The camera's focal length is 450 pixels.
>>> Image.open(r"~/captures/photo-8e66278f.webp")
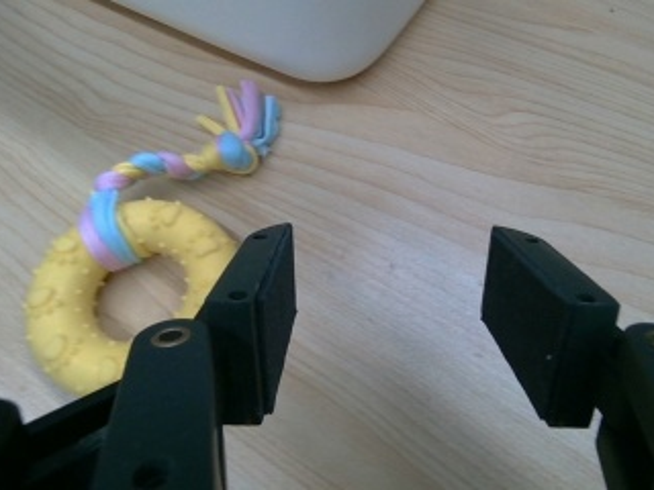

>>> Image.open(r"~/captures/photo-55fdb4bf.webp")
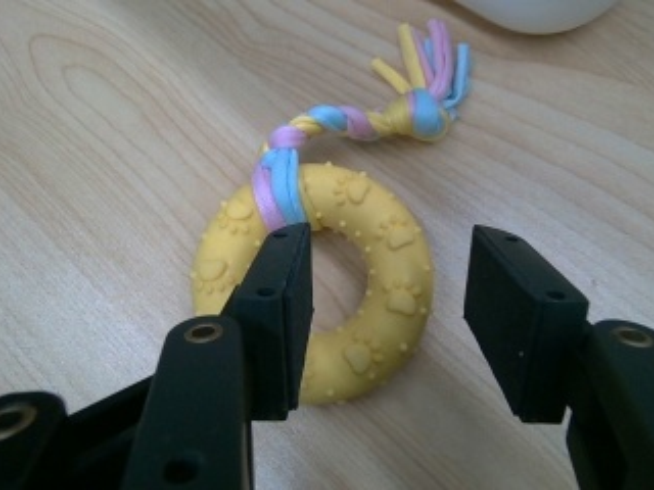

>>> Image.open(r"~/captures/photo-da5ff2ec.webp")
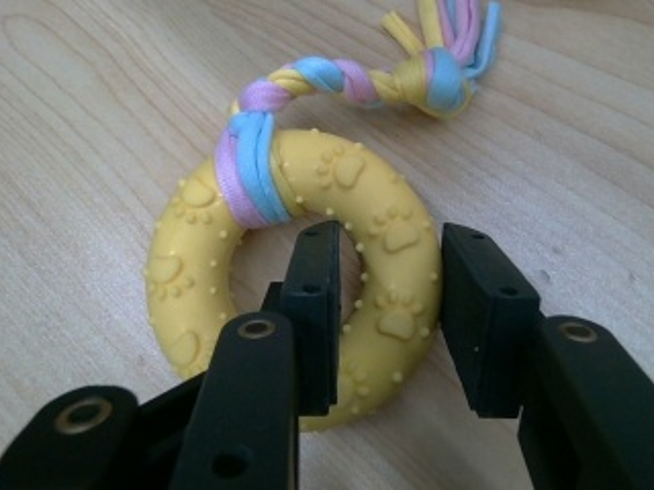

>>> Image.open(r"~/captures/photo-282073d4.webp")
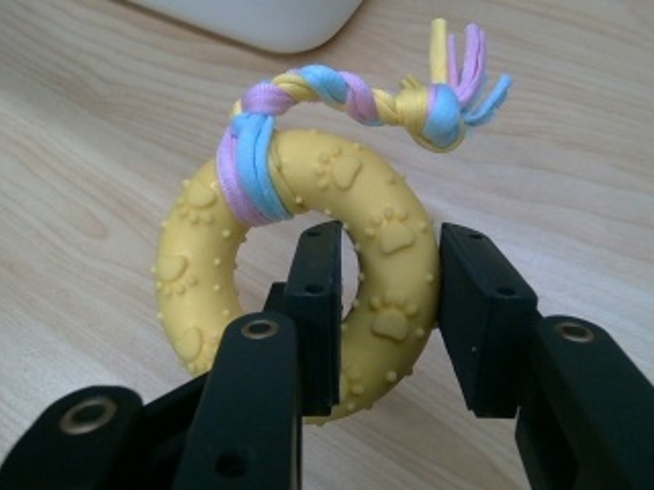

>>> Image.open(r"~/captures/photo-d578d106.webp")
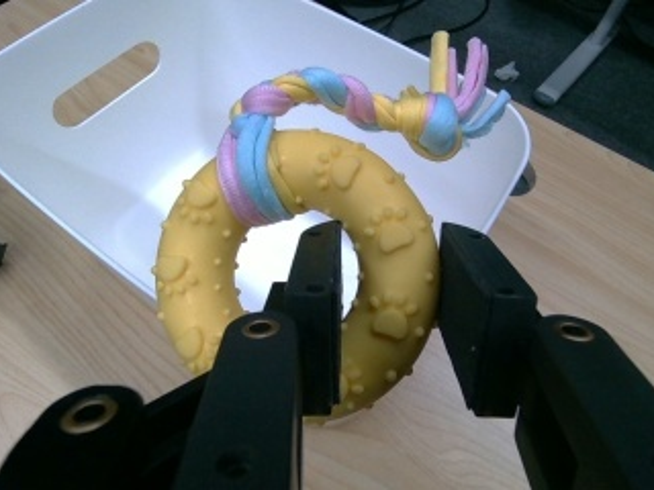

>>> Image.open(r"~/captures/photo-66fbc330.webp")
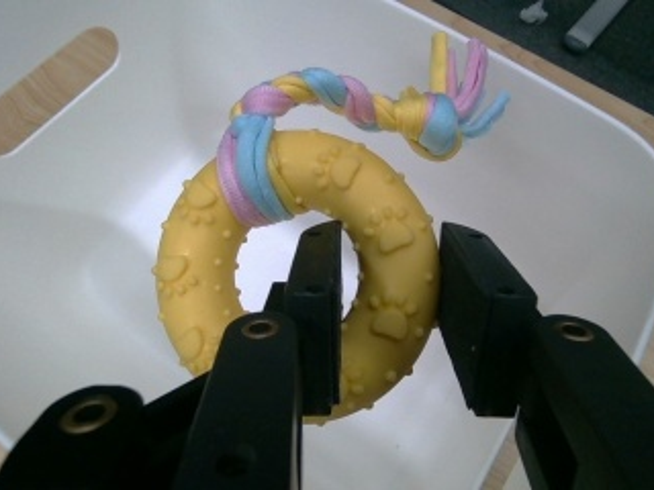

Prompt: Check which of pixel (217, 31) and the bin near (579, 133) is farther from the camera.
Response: pixel (217, 31)

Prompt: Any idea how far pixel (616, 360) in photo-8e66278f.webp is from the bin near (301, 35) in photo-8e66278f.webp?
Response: approx. 6.5 inches

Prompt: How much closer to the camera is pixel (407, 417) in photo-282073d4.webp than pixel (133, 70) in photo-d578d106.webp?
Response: 11.4 inches

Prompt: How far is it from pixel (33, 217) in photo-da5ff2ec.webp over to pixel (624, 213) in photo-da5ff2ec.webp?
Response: approx. 6.5 inches

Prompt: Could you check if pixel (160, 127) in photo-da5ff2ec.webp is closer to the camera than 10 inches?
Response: yep

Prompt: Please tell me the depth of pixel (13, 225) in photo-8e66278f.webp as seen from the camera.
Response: approx. 7.1 inches

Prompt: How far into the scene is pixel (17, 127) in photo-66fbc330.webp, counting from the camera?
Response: approx. 13.1 inches

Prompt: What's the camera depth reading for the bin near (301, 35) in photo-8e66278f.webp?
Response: approx. 7.2 inches

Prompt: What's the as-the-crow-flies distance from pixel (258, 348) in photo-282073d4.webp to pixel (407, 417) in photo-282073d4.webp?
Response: approx. 4.3 inches

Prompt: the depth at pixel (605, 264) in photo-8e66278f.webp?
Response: approx. 6.4 inches

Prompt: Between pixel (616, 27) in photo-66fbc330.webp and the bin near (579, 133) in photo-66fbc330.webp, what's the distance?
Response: approx. 54.2 inches

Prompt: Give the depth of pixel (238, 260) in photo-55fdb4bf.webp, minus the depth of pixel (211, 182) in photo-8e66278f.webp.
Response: -2.4 inches

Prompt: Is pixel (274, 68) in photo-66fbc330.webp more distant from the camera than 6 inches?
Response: yep

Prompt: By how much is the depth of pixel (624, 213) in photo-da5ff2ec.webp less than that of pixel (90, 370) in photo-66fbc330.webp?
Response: 5.7 inches

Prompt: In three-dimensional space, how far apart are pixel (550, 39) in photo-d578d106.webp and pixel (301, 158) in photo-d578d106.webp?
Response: approx. 65.9 inches

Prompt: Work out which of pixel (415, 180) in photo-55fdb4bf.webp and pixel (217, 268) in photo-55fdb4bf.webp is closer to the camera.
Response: pixel (217, 268) in photo-55fdb4bf.webp

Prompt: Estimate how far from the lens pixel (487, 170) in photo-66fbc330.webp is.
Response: approx. 8.2 inches

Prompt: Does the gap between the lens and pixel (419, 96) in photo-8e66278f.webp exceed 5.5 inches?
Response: yep

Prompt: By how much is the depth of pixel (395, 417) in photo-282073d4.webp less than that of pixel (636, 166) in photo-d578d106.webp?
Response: 8.9 inches

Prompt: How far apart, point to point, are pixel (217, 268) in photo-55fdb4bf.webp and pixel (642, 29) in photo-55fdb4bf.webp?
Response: approx. 6.9 inches

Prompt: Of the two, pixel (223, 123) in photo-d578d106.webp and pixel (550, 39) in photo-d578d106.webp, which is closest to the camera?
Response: pixel (223, 123) in photo-d578d106.webp

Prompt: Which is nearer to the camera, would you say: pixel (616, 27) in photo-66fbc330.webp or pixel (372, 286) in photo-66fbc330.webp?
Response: pixel (372, 286) in photo-66fbc330.webp

